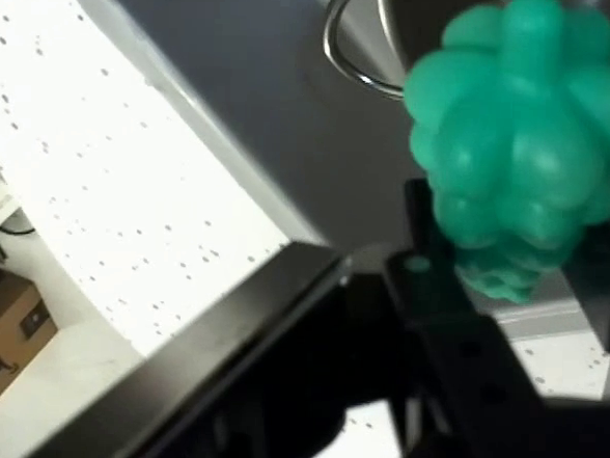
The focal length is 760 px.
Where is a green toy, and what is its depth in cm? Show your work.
Position in the image: (533, 115)
Opposite edges: (477, 7), (578, 240)
Size in pixels = √((578 − 477)² + (240 − 7)²) = 254 px
True size ≈ 4.9 cm
Distance = focal length × true size / size in pixels = 760 × 4.9 / 254 = 14.7 cm
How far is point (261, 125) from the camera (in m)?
0.257
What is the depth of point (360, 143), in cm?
28.1
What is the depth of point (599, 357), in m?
0.249
